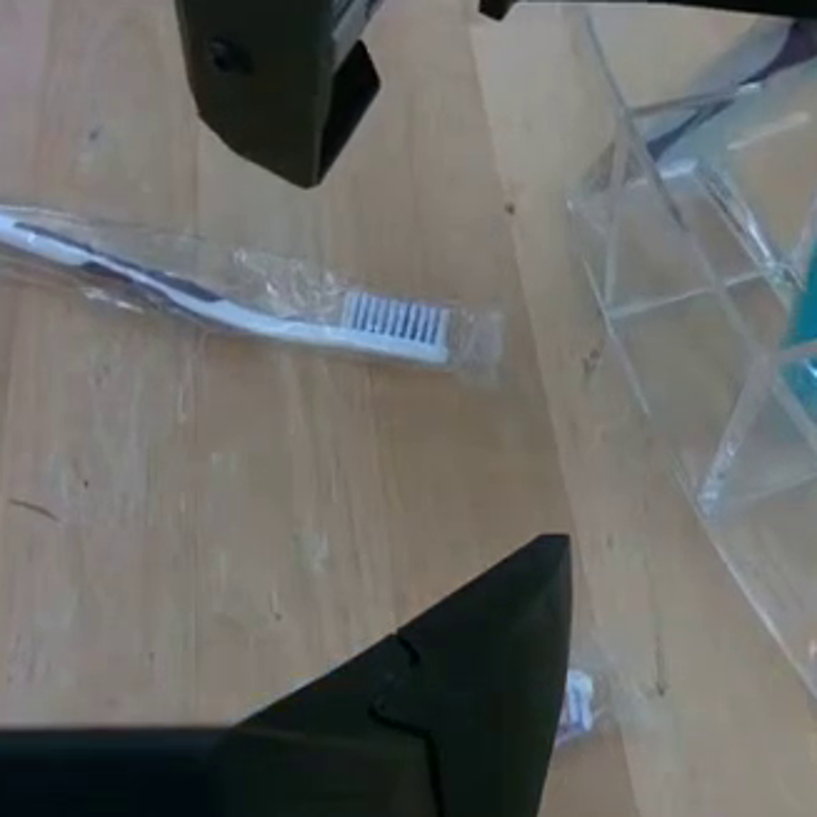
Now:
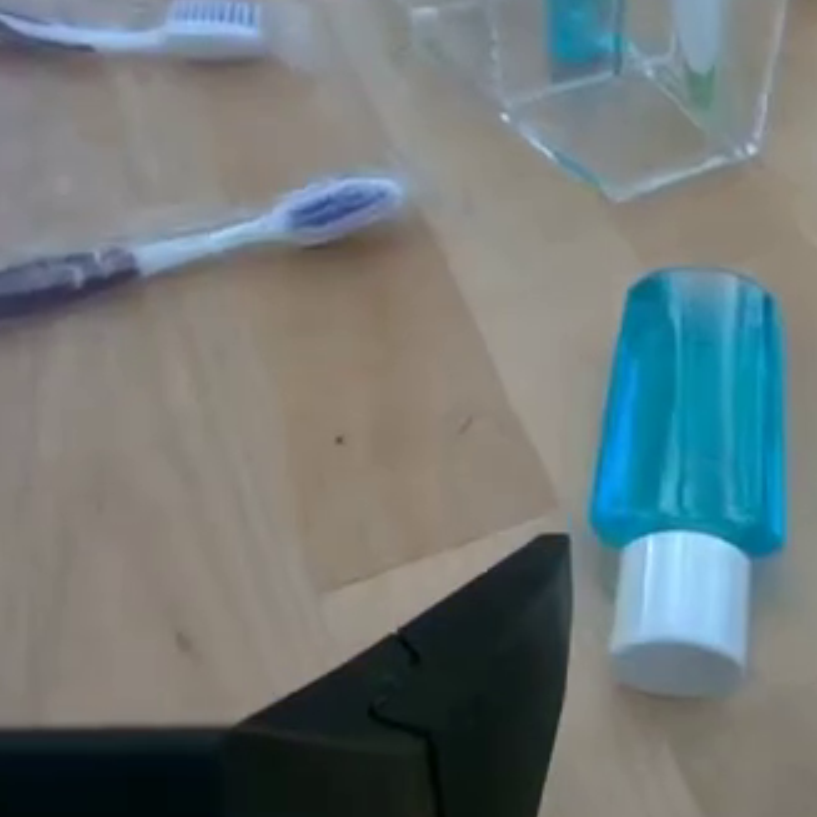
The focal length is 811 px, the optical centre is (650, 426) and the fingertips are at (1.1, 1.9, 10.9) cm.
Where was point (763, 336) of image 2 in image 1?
out of view
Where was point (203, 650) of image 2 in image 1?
out of view
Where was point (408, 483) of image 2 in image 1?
out of view
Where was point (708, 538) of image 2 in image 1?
out of view
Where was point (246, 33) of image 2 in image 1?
[427, 352]
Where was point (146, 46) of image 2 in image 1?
[316, 342]
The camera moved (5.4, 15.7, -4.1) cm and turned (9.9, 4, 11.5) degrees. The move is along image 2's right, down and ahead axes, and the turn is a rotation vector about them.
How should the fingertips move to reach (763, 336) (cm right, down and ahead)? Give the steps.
In image 1: out of view, so can't triangulate
Depth ≈ 17.0 cm
Right of the camera = (x - centre x) × depth / focal length = (763 - 650) × 17.0 / 811 = 2.4 cm
Down from the camera = (y - centre y) × depth / focal length = (336 - 426) × 17.0 / 811 = -1.9 cm
From the fingertips = (right, down, depth) - fingertips = (2.4, -1.9, 17.0) - (1.1, 1.9, 10.9) = (1.3, -3.8, 6.1) cm
Between the fingers? no
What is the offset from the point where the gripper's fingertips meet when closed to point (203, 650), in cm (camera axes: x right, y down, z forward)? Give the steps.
In image 1: out of view, so can't triangulate
Depth ≈ 13.7 cm
Right of the camera = (x - centre x) × depth / focal length = (203 - 650) × 13.7 / 811 = -7.6 cm
Down from the camera = (y - centre y) × depth / focal length = (650 - 426) × 13.7 / 811 = 3.8 cm
From the fingertips = (right, down, depth) - fingertips = (-7.6, 3.8, 13.7) - (1.1, 1.9, 10.9) = (-8.7, 1.9, 2.8) cm
Between the fingers? no
